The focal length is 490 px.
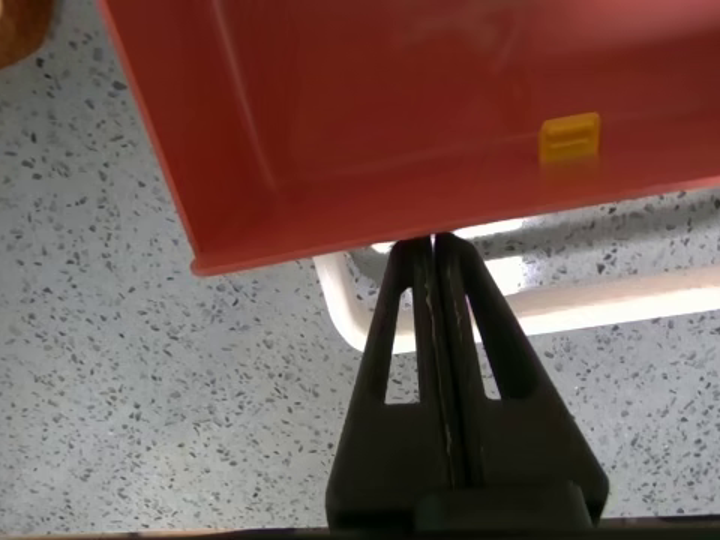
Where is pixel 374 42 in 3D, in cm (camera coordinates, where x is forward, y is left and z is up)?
(15.2, -0.5, 7.2)

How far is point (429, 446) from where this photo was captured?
0.224 feet

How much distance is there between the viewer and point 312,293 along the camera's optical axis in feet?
0.63

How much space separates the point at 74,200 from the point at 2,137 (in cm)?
3.0

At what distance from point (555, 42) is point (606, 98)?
2.5 cm

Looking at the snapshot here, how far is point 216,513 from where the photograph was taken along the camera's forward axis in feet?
0.81

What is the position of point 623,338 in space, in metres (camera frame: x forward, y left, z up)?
(0.189, -0.107, -0.028)

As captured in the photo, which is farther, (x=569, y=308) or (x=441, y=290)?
(x=569, y=308)

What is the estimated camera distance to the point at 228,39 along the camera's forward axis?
0.15 metres

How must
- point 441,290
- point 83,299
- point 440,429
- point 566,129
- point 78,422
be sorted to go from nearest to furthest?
point 440,429
point 441,290
point 566,129
point 83,299
point 78,422

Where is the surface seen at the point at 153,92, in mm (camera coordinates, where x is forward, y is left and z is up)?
(123, 51, 44)

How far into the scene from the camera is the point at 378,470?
6.6 centimetres

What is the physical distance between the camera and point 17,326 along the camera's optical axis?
0.21m

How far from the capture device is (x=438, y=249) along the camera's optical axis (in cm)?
10.7

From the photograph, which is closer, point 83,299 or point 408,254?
point 408,254

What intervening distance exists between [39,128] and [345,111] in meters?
0.11

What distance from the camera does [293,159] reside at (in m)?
0.17

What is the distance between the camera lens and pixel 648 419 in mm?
205

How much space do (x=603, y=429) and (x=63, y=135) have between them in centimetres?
24.5

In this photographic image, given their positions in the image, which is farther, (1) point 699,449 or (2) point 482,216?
(1) point 699,449

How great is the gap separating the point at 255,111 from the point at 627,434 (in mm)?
205

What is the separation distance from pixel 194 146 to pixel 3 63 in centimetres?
7.3

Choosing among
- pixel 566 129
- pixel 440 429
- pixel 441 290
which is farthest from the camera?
pixel 566 129
